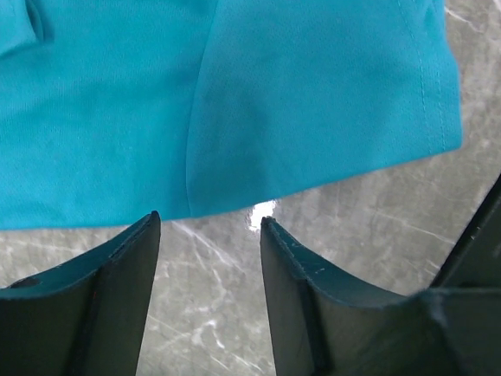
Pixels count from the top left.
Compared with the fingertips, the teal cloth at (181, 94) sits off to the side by 0.015m left.
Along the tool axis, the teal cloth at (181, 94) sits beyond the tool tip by 0.058m.
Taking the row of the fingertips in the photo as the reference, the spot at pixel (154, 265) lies below it.
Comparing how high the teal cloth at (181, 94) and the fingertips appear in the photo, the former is higher.
